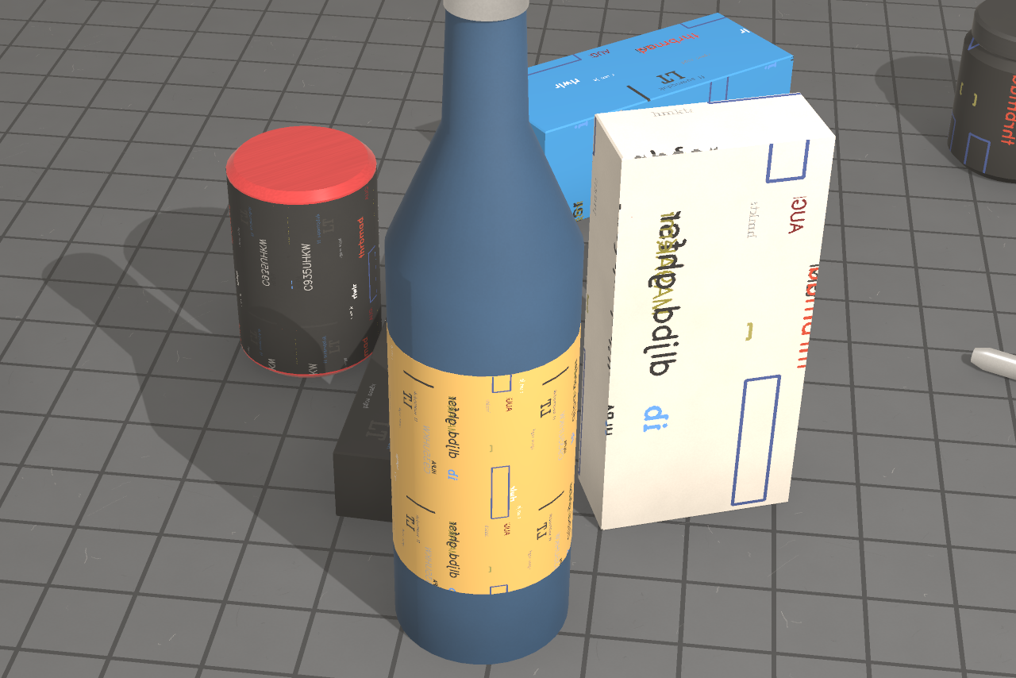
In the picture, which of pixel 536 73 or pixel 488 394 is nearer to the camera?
pixel 488 394

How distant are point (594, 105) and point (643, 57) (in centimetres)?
7.0

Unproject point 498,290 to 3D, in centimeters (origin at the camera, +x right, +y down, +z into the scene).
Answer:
(-0.3, -1.7, 66.7)

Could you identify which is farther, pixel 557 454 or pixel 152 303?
pixel 152 303

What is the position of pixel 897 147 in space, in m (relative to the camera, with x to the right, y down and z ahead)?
(0.244, -0.120, 1.149)

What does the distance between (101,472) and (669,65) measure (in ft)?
1.397

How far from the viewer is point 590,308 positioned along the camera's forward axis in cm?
81.2

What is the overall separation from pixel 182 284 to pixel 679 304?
1.117 ft

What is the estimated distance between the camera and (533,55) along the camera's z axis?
1.248 metres

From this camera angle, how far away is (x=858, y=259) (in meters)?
1.040

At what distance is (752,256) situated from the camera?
77.6 centimetres

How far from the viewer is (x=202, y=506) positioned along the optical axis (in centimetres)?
85.5

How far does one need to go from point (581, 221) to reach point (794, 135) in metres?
0.328

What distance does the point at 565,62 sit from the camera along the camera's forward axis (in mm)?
1092

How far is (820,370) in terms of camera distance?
95.1 cm

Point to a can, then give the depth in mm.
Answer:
(305, 249), 891 mm

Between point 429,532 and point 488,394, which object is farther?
point 429,532

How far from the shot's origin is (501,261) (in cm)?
66.5
